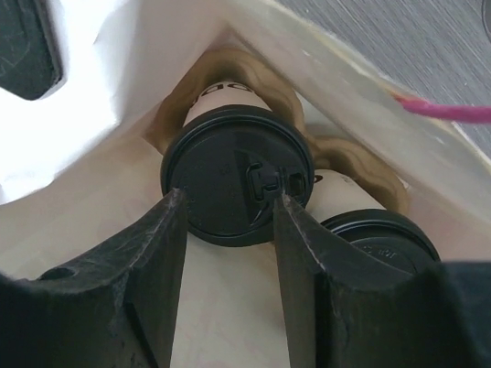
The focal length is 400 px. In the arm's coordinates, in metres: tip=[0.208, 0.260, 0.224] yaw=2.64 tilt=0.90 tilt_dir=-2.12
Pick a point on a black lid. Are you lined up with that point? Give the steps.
Black lid: at (238, 159)
Spot straight below the gripper: (226, 192)
Offset right in the image ≈ 0.006 m
Offset up in the image ≈ 0.017 m
Image right, in the arm's axes = (cos(yaw), sin(yaw)) = (cos(2.64), sin(2.64)) = (-0.877, 0.481)
Image up, in the arm's axes = (-sin(yaw), cos(yaw)) = (-0.481, -0.877)
Move = offset right · image right + offset up · image up = 0.006 · (-0.877, 0.481) + 0.017 · (-0.481, -0.877) = (-0.013, -0.012) m
Target = tip + move = (0.208, 0.260) + (-0.013, -0.012) = (0.195, 0.248) m
Length of the move = √((-0.013)² + (-0.012)²) = 0.018 m
Lined up (within 0.02 m)? 0.018 < 0.02, so yes
